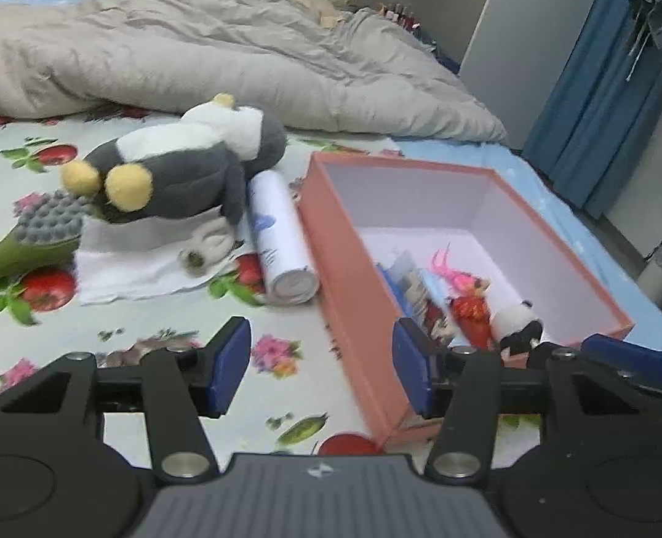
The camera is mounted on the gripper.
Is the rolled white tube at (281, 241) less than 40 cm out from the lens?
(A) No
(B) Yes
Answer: A
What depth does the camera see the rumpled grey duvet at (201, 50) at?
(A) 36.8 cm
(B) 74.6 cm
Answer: B
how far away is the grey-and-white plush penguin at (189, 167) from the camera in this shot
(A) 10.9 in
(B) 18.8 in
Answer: B
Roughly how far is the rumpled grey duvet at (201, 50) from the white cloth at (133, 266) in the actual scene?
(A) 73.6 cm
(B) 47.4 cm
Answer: B
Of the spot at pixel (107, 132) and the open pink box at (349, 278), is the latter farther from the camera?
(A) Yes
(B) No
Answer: B
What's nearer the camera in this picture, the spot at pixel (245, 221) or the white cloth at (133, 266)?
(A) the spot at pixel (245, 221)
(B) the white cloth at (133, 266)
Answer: B
